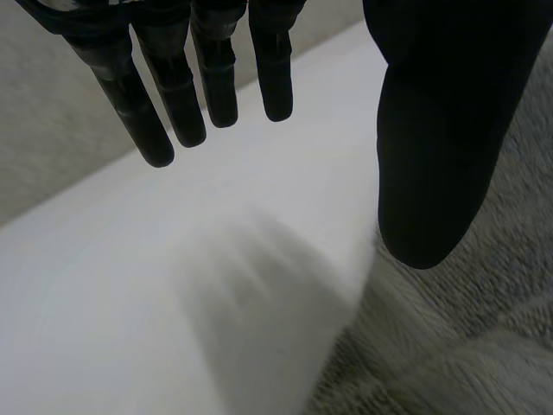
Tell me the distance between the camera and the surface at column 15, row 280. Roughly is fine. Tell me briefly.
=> About 45cm from the camera.
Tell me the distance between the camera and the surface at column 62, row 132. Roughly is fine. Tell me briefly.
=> About 58cm from the camera.
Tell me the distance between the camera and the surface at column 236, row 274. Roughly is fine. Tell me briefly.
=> About 33cm from the camera.
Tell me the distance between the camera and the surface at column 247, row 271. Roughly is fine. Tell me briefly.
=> About 33cm from the camera.
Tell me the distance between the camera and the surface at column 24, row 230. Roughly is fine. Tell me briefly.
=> About 54cm from the camera.
